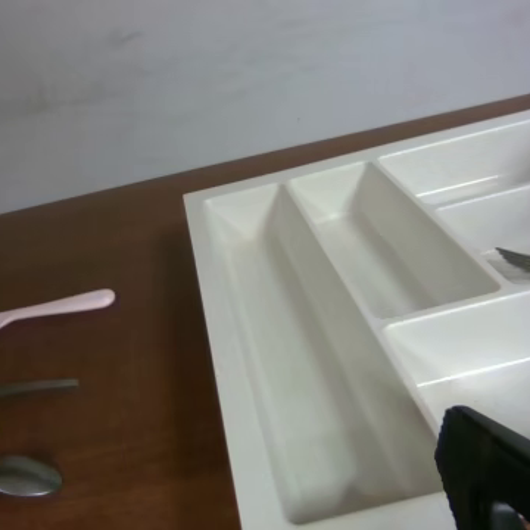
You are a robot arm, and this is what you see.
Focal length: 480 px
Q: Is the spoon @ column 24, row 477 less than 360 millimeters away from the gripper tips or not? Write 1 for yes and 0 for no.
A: 1
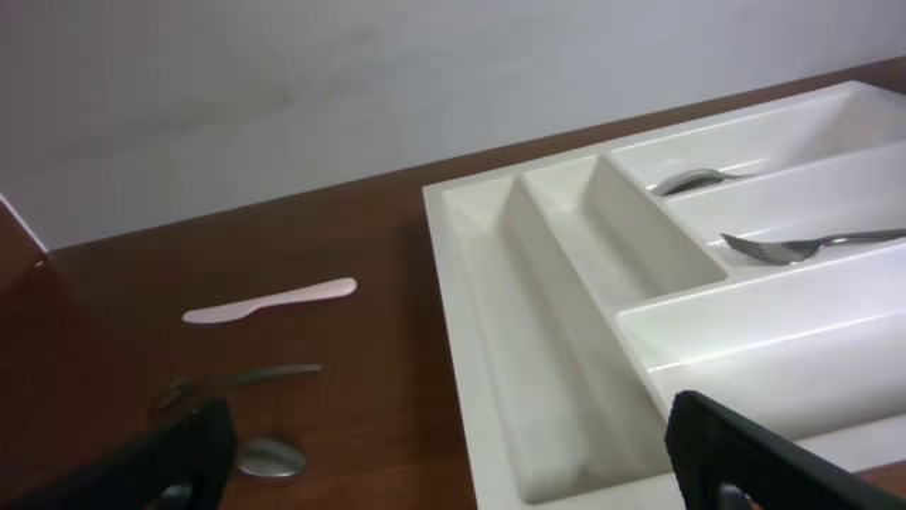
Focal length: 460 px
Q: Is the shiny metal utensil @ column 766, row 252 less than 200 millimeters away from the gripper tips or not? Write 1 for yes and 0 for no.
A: 0
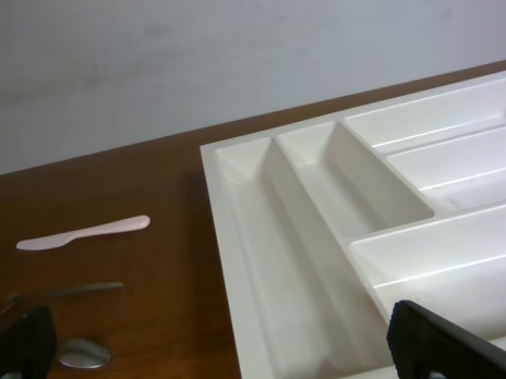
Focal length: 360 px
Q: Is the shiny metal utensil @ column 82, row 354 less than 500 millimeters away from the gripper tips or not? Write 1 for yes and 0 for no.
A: 1
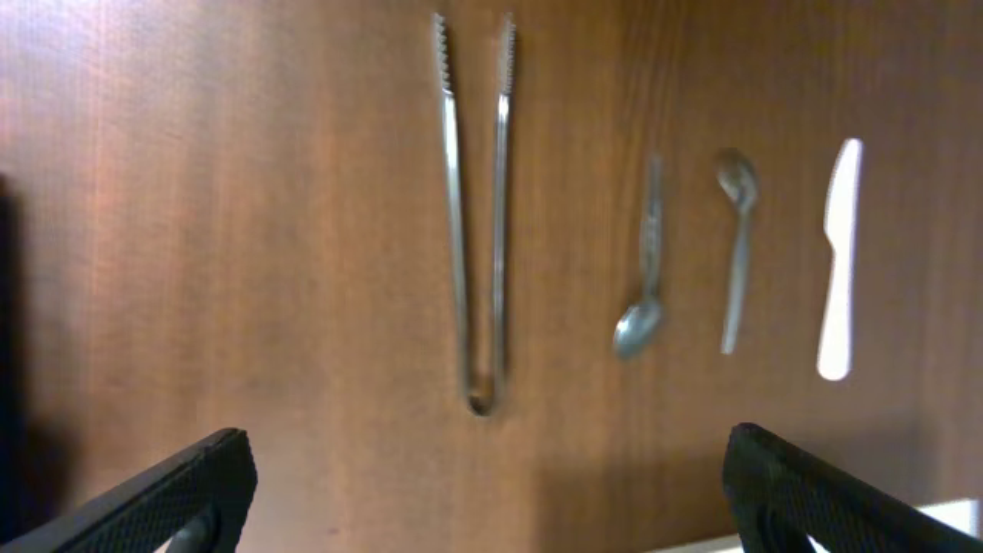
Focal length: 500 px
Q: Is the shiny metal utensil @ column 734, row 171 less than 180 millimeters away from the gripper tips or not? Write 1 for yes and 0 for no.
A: 0
